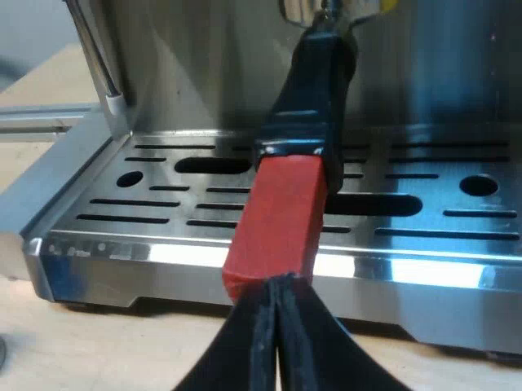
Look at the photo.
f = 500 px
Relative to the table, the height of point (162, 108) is 0.077 metres.
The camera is 0.237 metres above the table.
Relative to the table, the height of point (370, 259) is 0.054 metres.
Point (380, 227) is 0.056 metres above the table.
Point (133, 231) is 0.057 metres above the table.
